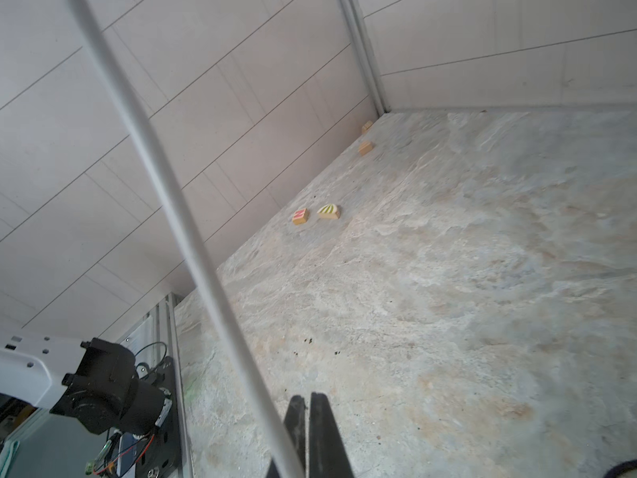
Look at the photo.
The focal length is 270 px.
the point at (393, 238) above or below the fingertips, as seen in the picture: above
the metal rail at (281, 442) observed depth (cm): 7
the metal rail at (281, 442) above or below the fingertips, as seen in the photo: below
